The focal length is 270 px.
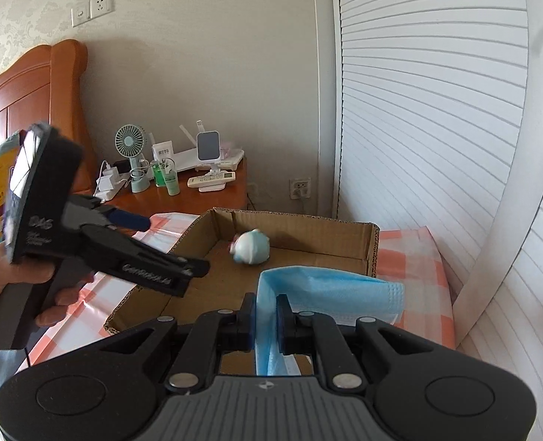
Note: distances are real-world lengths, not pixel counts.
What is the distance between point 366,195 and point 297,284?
2.179ft

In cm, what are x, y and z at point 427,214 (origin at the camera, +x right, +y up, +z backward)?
(28.5, 1.4, -44.9)

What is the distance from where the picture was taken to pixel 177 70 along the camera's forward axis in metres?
0.80

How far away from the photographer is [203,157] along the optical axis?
74.2cm

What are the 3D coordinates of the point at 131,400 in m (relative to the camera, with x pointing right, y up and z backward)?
(-0.028, -0.036, -0.042)

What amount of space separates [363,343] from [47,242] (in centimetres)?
17.3

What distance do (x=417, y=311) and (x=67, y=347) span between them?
489 mm

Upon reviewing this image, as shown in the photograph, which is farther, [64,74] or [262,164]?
[262,164]

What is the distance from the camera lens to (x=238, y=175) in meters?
0.83

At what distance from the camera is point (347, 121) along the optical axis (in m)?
0.83

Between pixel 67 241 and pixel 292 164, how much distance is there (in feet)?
3.12

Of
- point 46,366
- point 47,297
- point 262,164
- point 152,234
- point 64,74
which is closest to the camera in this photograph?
point 46,366

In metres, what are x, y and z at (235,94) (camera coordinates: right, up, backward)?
(-0.119, 0.432, -0.874)

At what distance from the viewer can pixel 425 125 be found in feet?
1.35

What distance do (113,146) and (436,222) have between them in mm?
1051

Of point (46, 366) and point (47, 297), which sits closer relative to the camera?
point (46, 366)

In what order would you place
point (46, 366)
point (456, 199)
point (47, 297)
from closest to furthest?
point (46, 366) → point (47, 297) → point (456, 199)

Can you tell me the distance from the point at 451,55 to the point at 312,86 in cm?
63.7

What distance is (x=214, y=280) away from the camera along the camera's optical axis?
0.37 m

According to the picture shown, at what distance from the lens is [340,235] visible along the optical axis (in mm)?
376

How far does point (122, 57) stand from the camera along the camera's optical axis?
2.407 ft

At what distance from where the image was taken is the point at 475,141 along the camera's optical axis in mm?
290
